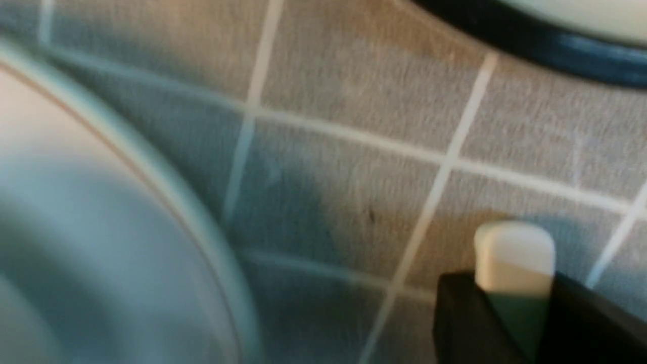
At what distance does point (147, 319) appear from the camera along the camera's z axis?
115 millimetres

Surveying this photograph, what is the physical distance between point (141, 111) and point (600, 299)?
0.354 ft

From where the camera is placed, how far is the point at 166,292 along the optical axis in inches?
4.39

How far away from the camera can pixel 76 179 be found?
0.10 m

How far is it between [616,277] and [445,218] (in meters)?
0.05

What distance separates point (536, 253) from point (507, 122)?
31 mm

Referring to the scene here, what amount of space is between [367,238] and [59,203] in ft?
0.24

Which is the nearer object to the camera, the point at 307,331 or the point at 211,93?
the point at 211,93

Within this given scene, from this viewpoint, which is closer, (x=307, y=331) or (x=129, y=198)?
(x=129, y=198)

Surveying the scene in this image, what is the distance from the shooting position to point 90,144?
0.10 metres

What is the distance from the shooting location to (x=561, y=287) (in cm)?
10.0

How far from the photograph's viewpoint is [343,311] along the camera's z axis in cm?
12.5

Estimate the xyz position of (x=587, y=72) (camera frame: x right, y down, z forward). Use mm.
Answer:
(53, -24, 95)

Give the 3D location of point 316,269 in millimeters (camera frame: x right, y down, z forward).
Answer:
(-4, 21, 120)

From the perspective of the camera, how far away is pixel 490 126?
0.10m

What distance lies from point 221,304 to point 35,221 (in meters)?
0.05

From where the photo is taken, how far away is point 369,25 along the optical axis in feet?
0.32

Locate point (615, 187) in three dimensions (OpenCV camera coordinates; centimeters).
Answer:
(6.8, -0.1, 11.0)

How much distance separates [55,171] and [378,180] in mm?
73

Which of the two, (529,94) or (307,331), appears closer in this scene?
(529,94)

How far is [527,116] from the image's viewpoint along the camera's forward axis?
0.341 ft
